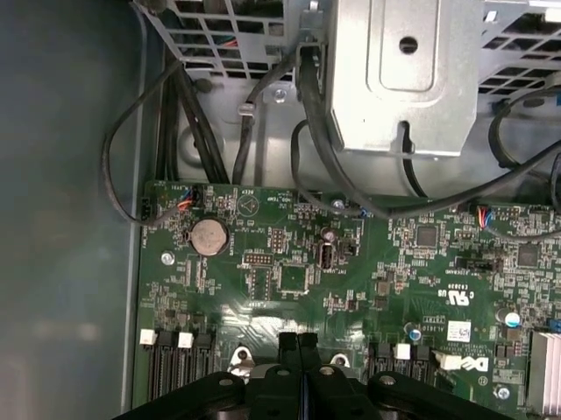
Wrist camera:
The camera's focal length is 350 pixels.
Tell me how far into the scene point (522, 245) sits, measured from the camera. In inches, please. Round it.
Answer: The camera is 8in from point (522, 245).
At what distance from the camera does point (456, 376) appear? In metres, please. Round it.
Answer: Its depth is about 0.20m.
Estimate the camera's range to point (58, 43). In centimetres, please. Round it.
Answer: The depth is 12cm.
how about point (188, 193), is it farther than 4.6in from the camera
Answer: yep
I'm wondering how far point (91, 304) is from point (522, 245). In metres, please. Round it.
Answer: Looks like 0.23m.
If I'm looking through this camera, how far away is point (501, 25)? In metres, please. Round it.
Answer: Close to 0.13m.
